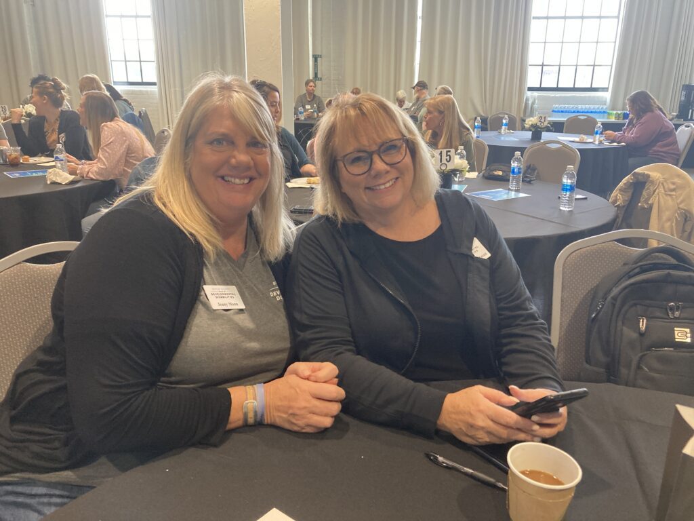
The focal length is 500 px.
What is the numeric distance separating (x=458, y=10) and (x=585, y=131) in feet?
11.0

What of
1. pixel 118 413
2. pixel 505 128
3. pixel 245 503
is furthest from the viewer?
pixel 505 128

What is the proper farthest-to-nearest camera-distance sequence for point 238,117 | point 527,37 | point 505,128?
point 527,37 > point 505,128 > point 238,117

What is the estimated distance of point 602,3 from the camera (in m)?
8.98

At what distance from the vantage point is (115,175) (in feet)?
12.0

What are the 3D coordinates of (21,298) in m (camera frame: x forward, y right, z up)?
(1.24, -0.80, -0.09)

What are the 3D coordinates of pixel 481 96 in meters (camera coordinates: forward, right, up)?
(9.30, 2.49, 3.03)

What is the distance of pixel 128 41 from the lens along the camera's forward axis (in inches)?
379

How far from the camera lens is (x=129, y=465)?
1028 millimetres

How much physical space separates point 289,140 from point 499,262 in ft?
9.76

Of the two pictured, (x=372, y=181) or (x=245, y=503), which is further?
(x=372, y=181)

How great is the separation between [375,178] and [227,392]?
0.66m

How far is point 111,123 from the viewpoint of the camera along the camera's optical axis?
3734 mm

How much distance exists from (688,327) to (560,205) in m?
1.59

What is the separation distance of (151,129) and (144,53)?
208cm

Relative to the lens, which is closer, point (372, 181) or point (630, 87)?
point (372, 181)

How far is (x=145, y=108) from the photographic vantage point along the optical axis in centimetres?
976

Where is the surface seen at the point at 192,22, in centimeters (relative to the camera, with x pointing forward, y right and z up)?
(913, -281, 433)

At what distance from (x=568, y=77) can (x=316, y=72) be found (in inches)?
187

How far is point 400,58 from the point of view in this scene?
9219 millimetres

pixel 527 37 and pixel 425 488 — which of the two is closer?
pixel 425 488

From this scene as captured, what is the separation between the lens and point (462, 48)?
9.11m

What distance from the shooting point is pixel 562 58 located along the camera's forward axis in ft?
30.7
